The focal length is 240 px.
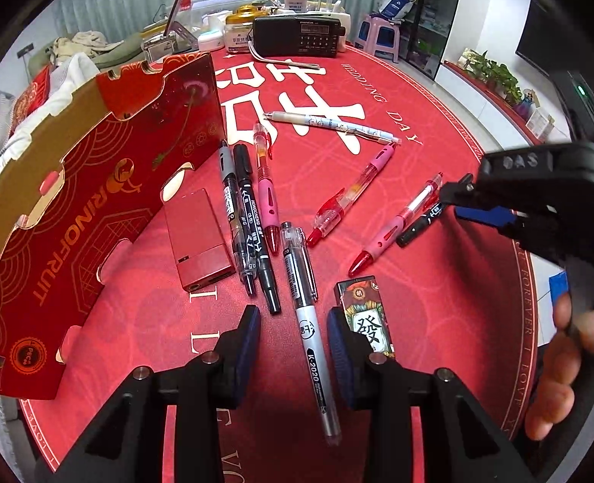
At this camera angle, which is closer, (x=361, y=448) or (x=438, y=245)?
(x=361, y=448)

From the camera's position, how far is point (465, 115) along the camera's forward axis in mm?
1108

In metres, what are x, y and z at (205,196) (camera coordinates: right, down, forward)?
(-0.063, -0.031, 0.152)

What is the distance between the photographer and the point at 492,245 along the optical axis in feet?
0.515

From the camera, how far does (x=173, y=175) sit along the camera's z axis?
0.527 feet

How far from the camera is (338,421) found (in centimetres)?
9.5

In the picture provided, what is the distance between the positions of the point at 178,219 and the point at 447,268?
0.629 ft

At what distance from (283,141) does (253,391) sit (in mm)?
195

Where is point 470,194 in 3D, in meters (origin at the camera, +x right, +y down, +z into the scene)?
(0.116, -0.033, 0.124)

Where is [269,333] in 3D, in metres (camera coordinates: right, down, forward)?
(-0.015, 0.050, 0.121)

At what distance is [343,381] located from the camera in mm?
77

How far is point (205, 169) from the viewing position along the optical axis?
0.589ft

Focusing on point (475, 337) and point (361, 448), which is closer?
point (361, 448)

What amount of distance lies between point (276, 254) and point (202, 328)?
63 mm

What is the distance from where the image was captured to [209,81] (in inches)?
5.40

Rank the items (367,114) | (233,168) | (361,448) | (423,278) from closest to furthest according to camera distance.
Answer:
(361,448), (423,278), (233,168), (367,114)

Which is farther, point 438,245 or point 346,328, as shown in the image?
point 438,245

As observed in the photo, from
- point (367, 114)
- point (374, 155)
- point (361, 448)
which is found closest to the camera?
point (361, 448)

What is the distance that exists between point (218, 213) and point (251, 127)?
10.7 centimetres

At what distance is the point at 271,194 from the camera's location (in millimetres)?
155

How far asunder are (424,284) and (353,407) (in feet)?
0.339

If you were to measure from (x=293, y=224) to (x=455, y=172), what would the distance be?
0.185 m

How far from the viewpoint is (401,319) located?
0.127 m
